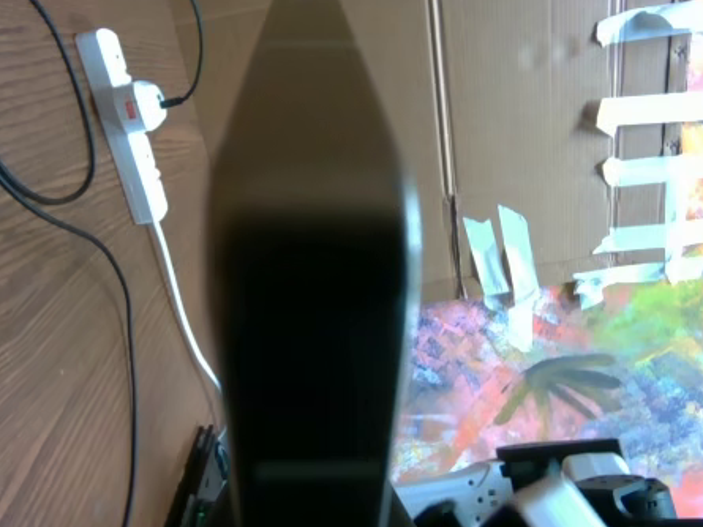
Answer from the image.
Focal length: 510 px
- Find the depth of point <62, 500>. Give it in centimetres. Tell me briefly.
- Point <62, 500> sits about 36.2 cm away.
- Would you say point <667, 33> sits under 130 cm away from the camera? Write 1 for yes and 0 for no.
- 1
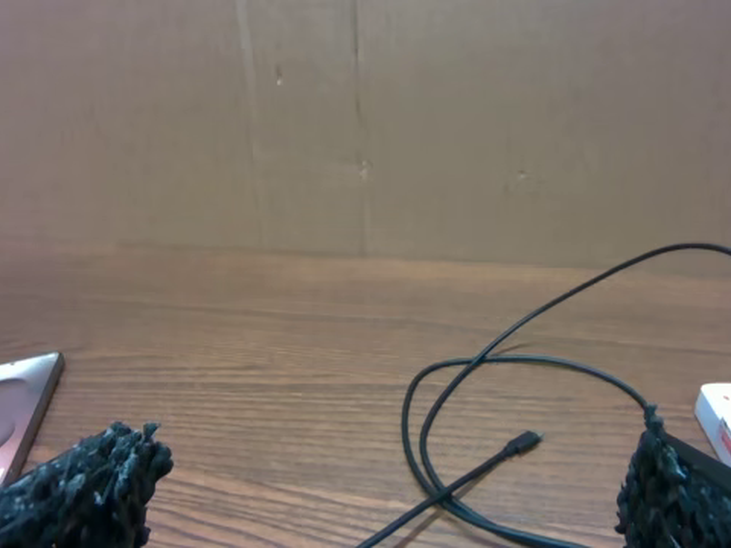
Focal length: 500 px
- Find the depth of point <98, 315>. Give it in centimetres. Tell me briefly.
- Point <98, 315> sits about 55.0 cm away.
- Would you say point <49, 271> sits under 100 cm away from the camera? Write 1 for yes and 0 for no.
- 1
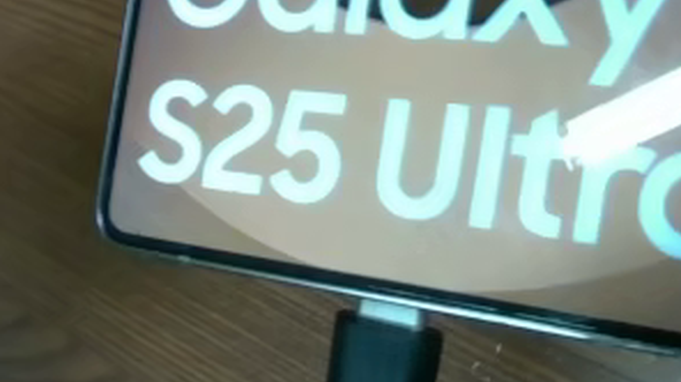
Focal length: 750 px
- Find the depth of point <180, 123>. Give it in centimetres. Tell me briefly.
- Point <180, 123> sits about 8.8 cm away.
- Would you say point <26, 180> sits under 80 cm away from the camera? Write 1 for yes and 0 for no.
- 1
